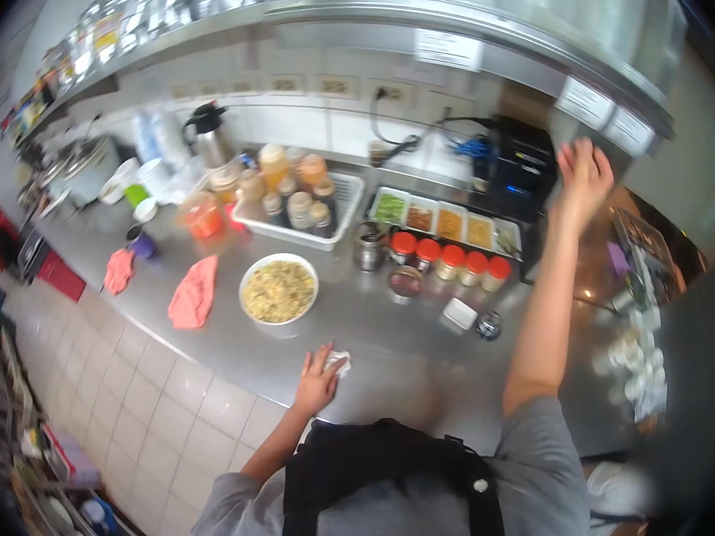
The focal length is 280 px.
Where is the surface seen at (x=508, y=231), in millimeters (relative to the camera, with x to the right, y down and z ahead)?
(486, -116, 782)

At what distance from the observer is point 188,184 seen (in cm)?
85.9

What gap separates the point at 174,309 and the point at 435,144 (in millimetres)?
896

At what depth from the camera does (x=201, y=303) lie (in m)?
0.69

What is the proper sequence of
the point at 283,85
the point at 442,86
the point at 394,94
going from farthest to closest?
1. the point at 283,85
2. the point at 394,94
3. the point at 442,86

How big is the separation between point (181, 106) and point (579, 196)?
114.4cm

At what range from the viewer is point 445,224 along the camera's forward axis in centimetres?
79.5

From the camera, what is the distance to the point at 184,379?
1.40 meters

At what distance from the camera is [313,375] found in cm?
56.0

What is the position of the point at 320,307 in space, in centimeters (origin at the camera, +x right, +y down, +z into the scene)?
(-11.1, 12.0, 81.6)

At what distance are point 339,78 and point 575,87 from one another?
576 millimetres

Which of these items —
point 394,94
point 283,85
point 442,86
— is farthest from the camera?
point 283,85

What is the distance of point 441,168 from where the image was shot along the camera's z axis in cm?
75.3

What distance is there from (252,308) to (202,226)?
0.42 metres

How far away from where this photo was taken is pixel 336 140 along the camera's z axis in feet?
2.56

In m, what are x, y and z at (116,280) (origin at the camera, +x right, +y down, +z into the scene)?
(-0.855, 0.048, 0.693)

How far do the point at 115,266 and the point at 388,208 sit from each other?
998 mm

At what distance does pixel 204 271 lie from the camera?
2.478 ft

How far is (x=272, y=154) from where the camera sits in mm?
730

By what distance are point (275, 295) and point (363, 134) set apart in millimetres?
507

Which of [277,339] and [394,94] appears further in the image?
[277,339]

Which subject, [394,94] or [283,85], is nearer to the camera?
[394,94]
